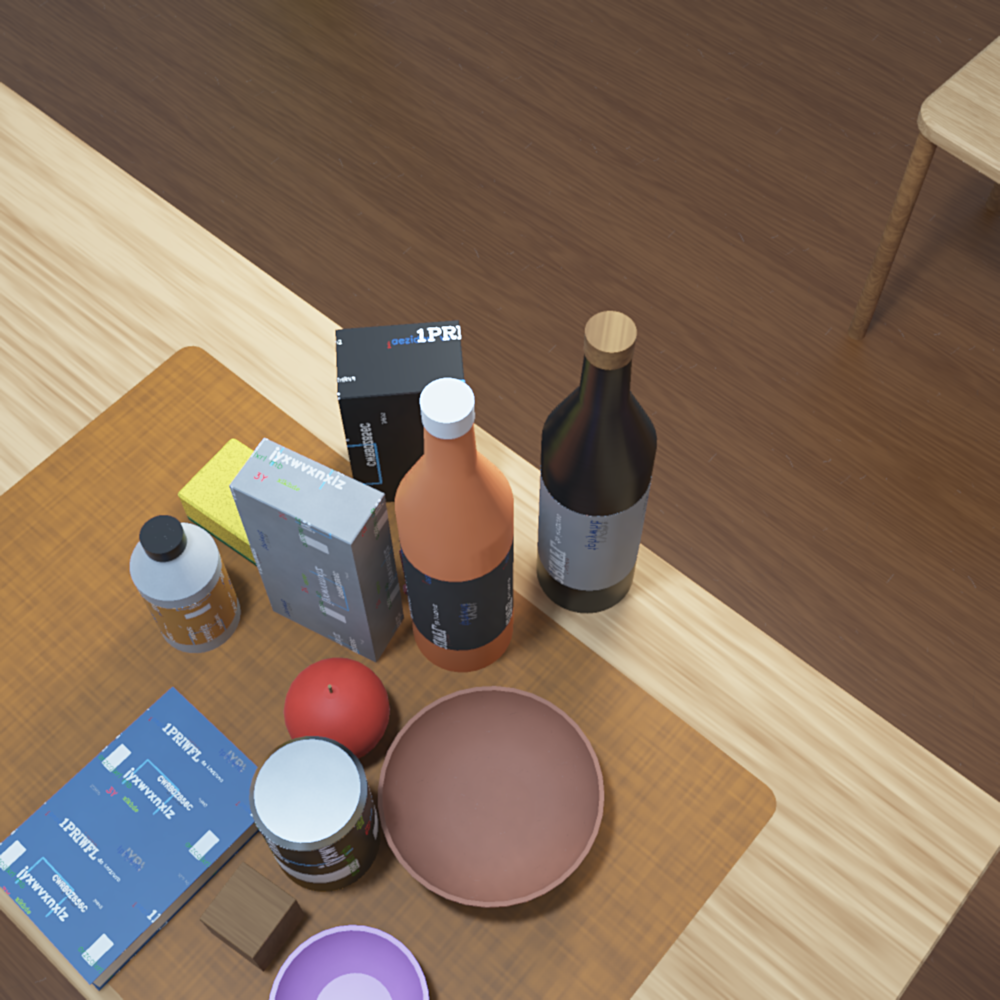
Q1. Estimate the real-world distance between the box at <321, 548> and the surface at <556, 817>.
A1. About 253 mm

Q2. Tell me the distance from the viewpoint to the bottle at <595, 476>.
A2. About 845 mm

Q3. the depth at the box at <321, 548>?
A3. About 860 mm

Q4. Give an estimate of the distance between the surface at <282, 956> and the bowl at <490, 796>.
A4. About 175 mm

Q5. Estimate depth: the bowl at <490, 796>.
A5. About 935 mm

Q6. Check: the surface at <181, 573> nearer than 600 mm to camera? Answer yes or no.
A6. No

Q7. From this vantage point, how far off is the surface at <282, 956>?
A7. About 885 mm

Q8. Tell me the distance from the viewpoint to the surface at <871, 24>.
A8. About 2471 mm

